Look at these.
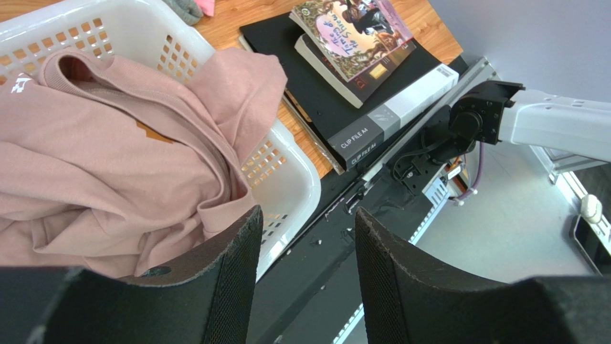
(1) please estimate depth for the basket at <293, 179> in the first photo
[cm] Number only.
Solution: 30.8
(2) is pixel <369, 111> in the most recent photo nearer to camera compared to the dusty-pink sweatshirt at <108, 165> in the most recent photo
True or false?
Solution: False.
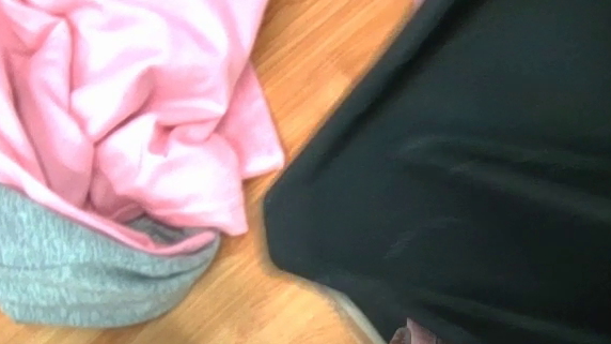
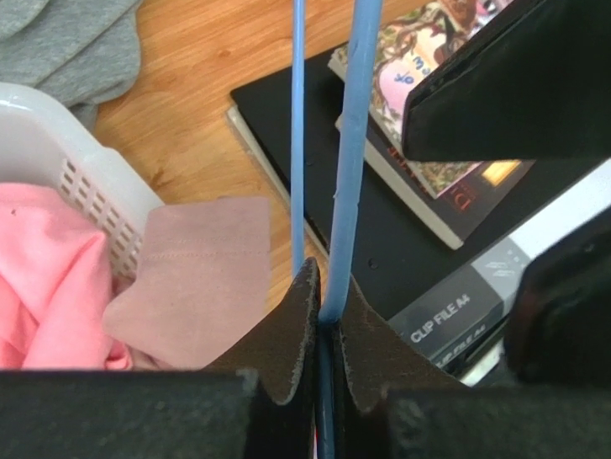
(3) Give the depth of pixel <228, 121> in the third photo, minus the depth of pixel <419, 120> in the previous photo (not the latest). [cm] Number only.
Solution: 29.5
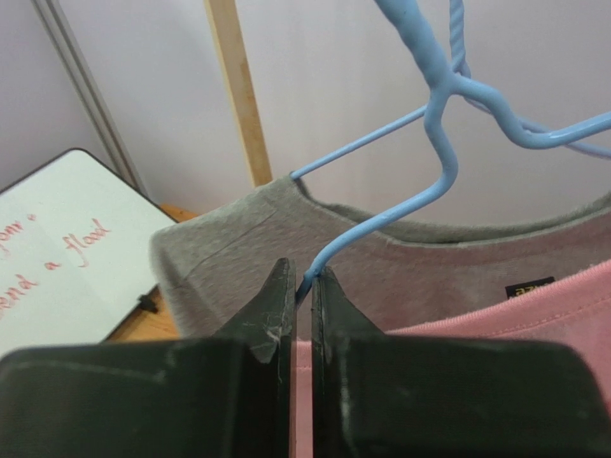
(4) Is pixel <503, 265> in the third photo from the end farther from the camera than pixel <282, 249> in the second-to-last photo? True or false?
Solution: False.
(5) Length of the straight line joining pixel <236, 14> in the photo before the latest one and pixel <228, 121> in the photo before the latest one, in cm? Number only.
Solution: 9.0
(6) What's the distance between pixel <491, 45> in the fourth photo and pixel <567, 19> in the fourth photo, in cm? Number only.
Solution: 6.5
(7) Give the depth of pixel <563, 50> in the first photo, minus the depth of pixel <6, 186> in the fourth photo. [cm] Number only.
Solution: -15.1
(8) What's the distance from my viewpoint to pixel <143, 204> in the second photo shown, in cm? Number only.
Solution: 39.1
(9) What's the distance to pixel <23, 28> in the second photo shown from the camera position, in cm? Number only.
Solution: 40.7
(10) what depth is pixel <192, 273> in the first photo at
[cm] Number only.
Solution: 7.2
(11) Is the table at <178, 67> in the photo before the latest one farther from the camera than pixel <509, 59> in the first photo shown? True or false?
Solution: False.
